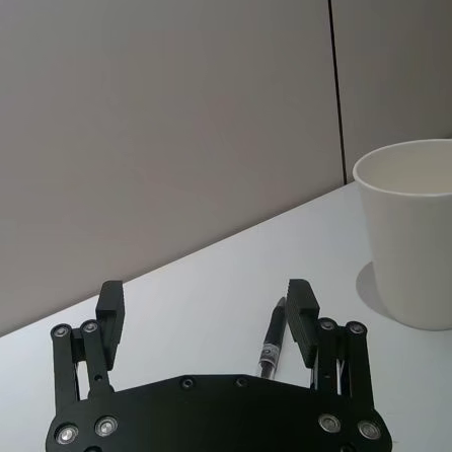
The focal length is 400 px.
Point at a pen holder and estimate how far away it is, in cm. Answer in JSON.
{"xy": [431, 234], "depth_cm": 22.4}
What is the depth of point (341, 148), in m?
0.494
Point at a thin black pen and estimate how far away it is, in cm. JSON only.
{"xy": [273, 339], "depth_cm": 29.2}
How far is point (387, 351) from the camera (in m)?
0.270
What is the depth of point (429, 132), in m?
0.549
